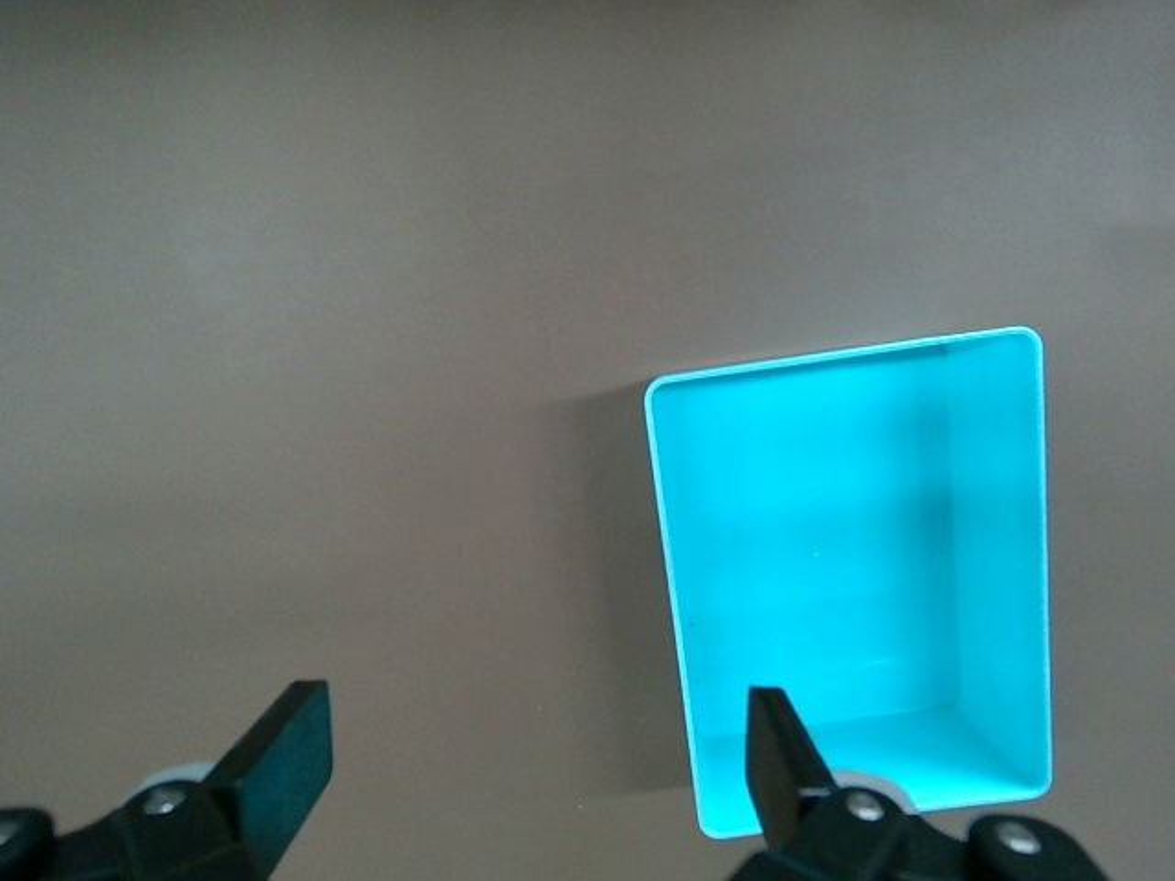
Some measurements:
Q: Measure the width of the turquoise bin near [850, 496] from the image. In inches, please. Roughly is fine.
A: 10 in.
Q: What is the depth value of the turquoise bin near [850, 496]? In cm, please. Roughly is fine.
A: 54 cm.
